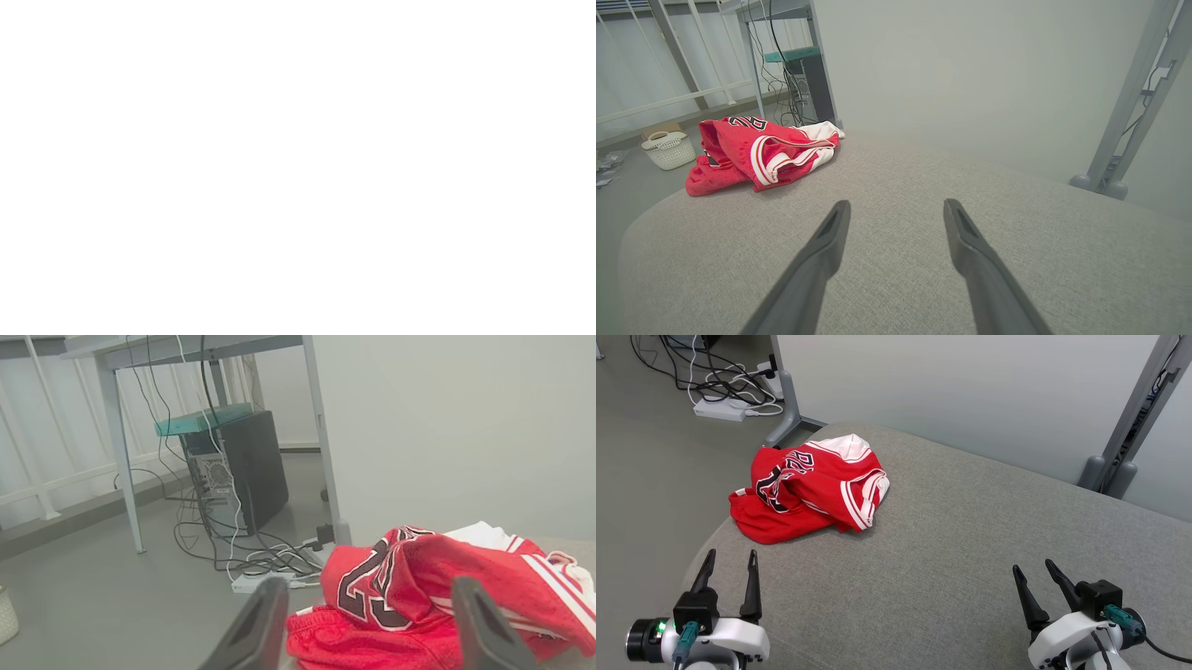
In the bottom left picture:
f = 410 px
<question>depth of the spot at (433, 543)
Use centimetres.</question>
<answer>About 28.1 cm</answer>
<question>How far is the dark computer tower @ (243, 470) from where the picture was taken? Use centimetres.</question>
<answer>About 172.1 cm</answer>
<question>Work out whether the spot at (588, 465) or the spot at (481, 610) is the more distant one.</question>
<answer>The spot at (588, 465)</answer>
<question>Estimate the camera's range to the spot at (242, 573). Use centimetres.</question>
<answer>About 138.9 cm</answer>
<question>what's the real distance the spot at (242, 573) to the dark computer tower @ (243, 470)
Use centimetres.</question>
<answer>About 49.0 cm</answer>
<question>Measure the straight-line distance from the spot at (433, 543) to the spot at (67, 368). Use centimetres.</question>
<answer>About 247.5 cm</answer>
